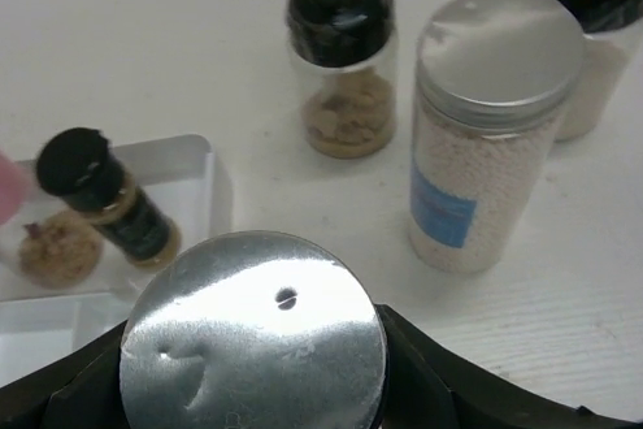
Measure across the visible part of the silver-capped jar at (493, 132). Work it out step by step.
Actual span ≈ 5.7 cm
Edge pixels: (414, 100), (545, 153)
Span in pixels = √((545 − 414)² + (153 − 100)²) = 141 px
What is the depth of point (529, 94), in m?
0.17
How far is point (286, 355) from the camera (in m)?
0.10
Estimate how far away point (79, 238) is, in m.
0.35
